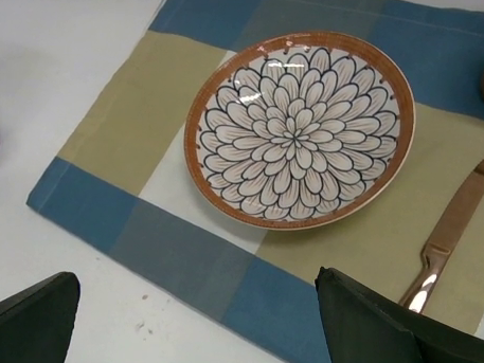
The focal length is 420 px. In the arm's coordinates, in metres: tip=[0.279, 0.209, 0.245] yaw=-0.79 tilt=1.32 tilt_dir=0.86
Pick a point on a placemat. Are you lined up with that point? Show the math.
Placemat: pixel (117, 186)
Spot straight below the gripper: (286, 357)
Error right in the picture ≈ -0.163 m
Error up in the picture ≈ 0.180 m
Picture right, in the arm's axes = (cos(yaw), sin(yaw)) = (cos(-0.79), sin(-0.79)) = (0.704, -0.710)
Picture up, in the arm's axes = (-sin(yaw), cos(yaw)) = (0.710, 0.704)
Move = error right × picture right + error up × picture up = -0.163 × (0.704, -0.710) + 0.180 × (0.710, 0.704) = (0.013, 0.242) m
Target = tip + move = (0.279, 0.209) + (0.013, 0.242) = (0.292, 0.451) m
Length of the move = √(0.013² + 0.242²) = 0.242 m
Lined up (within 0.02 m)? 0.242 ≥ 0.02, so no
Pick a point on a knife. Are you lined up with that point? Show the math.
Knife: pixel (441, 243)
Spot straight below the gripper: (286, 357)
Error right in the picture ≈ 0.130 m
Error up in the picture ≈ 0.081 m
Picture right, in the arm's axes = (cos(yaw), sin(yaw)) = (cos(-0.79), sin(-0.79)) = (0.704, -0.710)
Picture up, in the arm's axes = (-sin(yaw), cos(yaw)) = (0.710, 0.704)
Move = error right × picture right + error up × picture up = 0.130 × (0.704, -0.710) + 0.081 × (0.710, 0.704) = (0.149, -0.035) m
Target = tip + move = (0.279, 0.209) + (0.149, -0.035) = (0.428, 0.174) m
Length of the move = √(0.149² + (-0.035)²) = 0.153 m
Lined up (within 0.02 m)? 0.153 ≥ 0.02, so no
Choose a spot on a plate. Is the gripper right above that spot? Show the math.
Plate: pixel (300, 127)
Spot straight below the gripper: (286, 357)
Error right in the picture ≈ 0.033 m
Error up in the picture ≈ 0.208 m
Picture right, in the arm's axes = (cos(yaw), sin(yaw)) = (cos(-0.79), sin(-0.79)) = (0.704, -0.710)
Picture up, in the arm's axes = (-sin(yaw), cos(yaw)) = (0.710, 0.704)
Move = error right × picture right + error up × picture up = 0.033 × (0.704, -0.710) + 0.208 × (0.710, 0.704) = (0.171, 0.123) m
Target = tip + move = (0.279, 0.209) + (0.171, 0.123) = (0.450, 0.332) m
Length of the move = √(0.171² + 0.123²) = 0.211 m
Lined up (within 0.02 m)? 0.211 ≥ 0.02, so no
